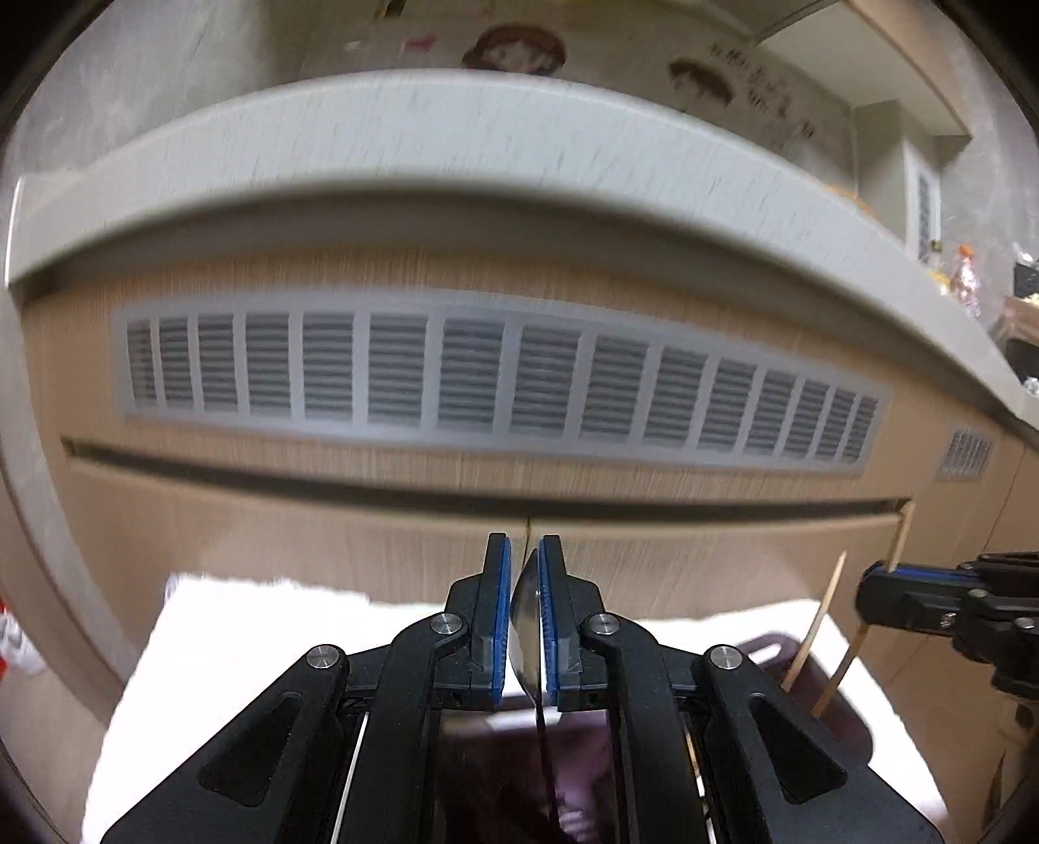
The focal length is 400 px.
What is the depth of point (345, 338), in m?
0.184
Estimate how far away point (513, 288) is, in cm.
18.3
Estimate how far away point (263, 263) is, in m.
0.162
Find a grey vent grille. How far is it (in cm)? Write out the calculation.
Location: (406, 367)
Edges: (493, 451), (505, 297)
Apparent size = sqrt((505 - 493)^2 + (451 - 297)^2) = 154 px
Physical size: about 8.1 cm
Depth = focal length * physical size / apparent size = 400 * 8.1 / 154 = 21.0 cm
